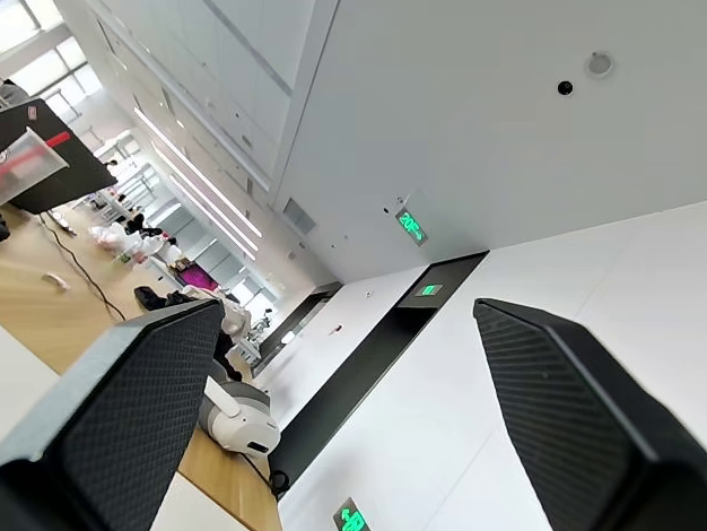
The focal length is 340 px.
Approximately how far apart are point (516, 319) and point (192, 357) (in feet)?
0.26

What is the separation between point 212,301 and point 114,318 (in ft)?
2.64

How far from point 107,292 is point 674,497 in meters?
1.06

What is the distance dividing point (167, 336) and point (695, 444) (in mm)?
93

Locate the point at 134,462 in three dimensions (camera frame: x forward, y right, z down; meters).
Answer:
(0.062, -0.041, 0.037)

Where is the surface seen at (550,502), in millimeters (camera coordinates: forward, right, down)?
(66, 39, 47)

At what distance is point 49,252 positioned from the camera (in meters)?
0.76

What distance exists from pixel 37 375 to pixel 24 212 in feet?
2.45

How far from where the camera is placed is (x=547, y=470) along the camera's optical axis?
0.220ft

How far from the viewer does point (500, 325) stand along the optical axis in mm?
86

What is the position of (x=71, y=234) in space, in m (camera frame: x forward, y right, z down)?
(1.078, -0.879, -0.096)

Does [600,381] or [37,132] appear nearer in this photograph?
[600,381]

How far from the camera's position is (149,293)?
1.21 meters

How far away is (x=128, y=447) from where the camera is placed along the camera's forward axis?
0.06m

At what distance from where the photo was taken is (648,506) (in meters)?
0.05

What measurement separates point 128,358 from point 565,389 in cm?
8.0

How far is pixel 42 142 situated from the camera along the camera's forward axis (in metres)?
0.67

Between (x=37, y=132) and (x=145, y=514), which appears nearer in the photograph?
(x=145, y=514)

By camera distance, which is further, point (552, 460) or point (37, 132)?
point (37, 132)

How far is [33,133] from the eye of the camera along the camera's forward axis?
2.147ft

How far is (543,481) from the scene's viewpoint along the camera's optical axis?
0.07 meters
